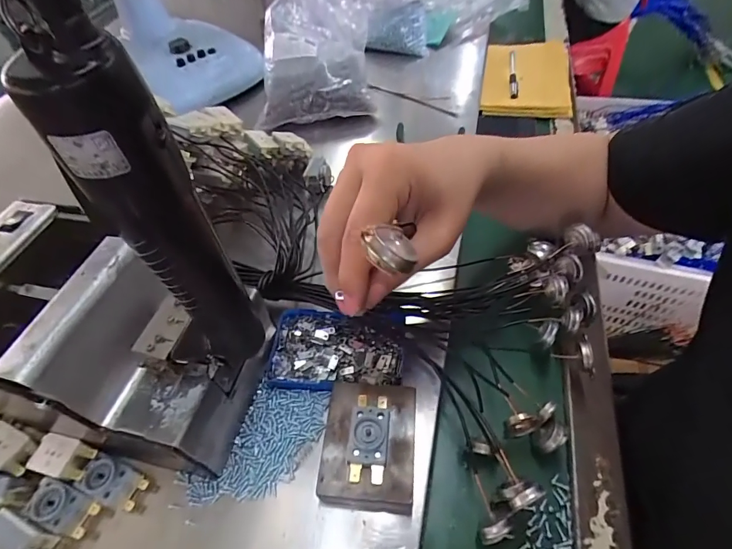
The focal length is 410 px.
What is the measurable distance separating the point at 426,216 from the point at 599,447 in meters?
0.24

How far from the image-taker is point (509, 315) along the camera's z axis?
35.0 centimetres

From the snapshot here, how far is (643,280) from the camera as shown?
1020mm

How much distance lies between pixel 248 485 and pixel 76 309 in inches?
6.64

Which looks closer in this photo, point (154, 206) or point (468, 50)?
point (154, 206)

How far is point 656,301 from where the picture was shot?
3.456ft

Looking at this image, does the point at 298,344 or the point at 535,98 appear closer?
the point at 298,344

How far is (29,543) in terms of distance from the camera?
0.876 ft

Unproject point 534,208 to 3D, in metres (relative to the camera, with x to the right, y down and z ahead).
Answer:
(0.145, -0.057, 0.352)

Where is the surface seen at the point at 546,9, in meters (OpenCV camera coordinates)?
(0.376, -0.553, 0.849)

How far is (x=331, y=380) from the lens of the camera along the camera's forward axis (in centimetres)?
33.9

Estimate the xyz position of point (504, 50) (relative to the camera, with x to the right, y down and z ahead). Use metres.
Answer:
(0.253, -0.410, 0.745)

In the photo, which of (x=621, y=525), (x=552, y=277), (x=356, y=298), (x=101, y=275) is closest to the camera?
(x=356, y=298)

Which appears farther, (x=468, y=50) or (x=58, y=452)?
(x=468, y=50)

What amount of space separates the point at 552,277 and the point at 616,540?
0.20 m

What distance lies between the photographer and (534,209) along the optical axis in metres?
0.35

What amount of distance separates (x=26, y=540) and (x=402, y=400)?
26.5cm

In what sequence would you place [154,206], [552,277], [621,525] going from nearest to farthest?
[154,206], [621,525], [552,277]

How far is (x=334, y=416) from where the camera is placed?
0.30m

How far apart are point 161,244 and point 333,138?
45.2 cm

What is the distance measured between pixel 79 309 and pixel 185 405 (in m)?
0.08

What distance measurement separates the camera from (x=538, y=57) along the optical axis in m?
0.77

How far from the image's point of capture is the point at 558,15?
0.83 m
